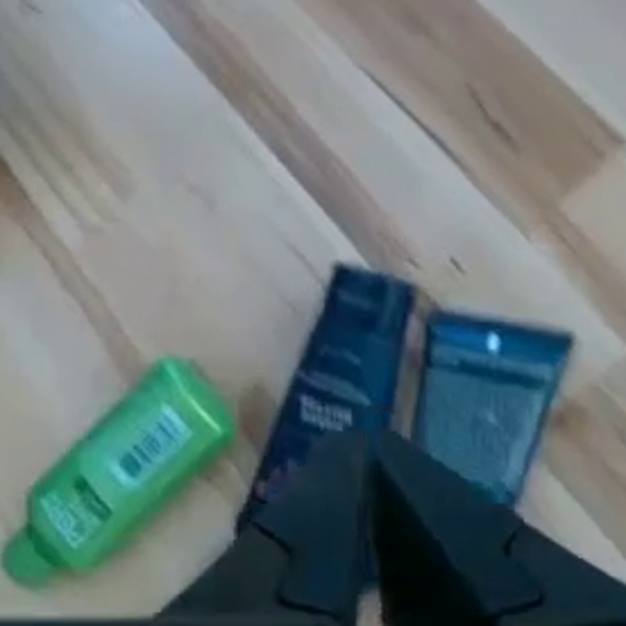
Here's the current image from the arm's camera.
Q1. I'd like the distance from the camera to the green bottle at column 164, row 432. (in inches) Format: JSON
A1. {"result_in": 10}

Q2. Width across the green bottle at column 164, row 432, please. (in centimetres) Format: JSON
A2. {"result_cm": 4}

